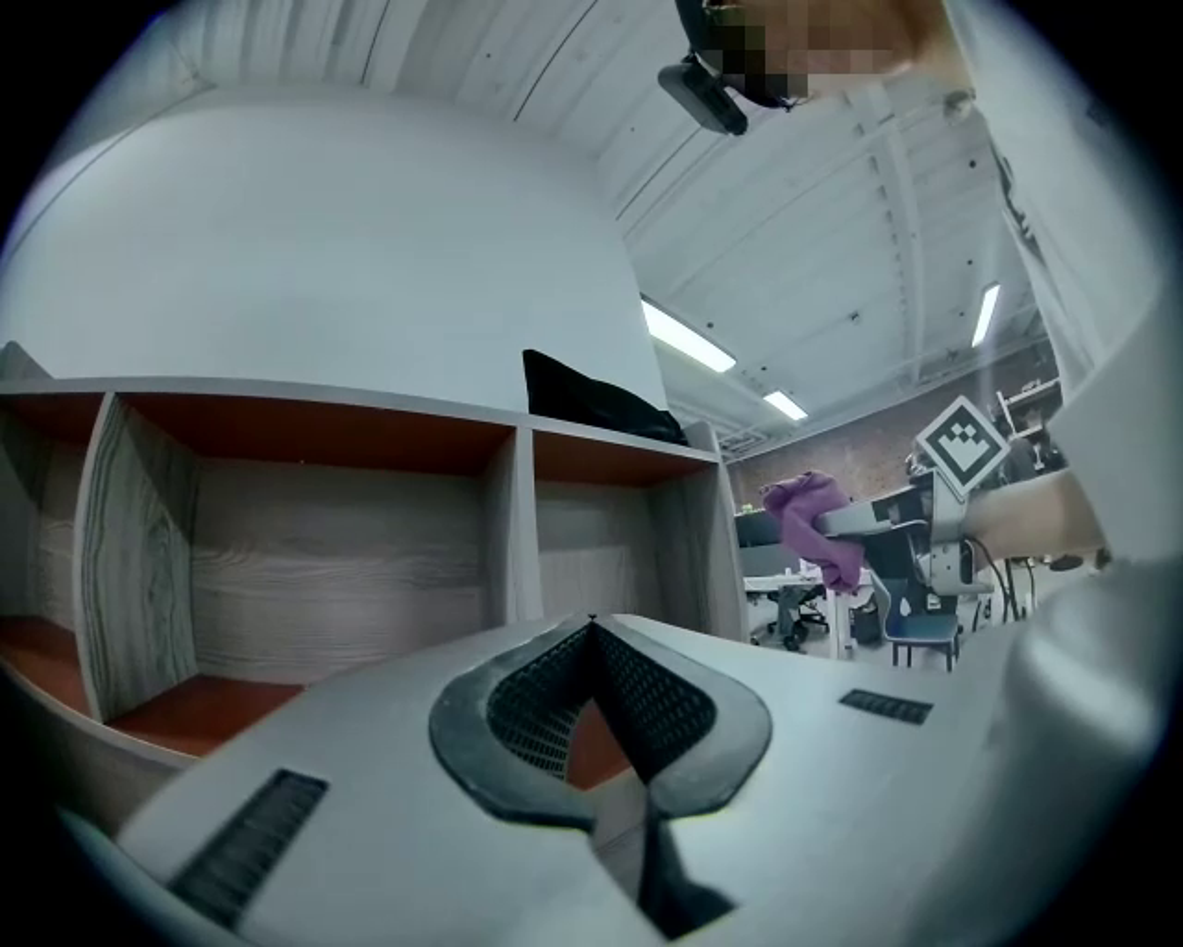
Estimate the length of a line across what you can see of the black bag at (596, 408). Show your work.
Real size ≈ 17.6 cm
Endpoints: (526, 378), (673, 443)
Size in the image = √((673 − 526)² + (443 − 378)²) = 161 px
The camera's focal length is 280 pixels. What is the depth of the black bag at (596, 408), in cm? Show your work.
Distance = focal length × real size ÷ size in the image = 280 × 17.6 ÷ 161 = 30.6 cm
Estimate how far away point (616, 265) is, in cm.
63.0
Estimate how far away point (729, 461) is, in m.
5.094
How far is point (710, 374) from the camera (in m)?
2.872
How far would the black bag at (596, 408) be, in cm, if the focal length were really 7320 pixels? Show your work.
Distance = focal length × real size ÷ size in the image = 7320 × 17.6 ÷ 161 = 800.2 cm
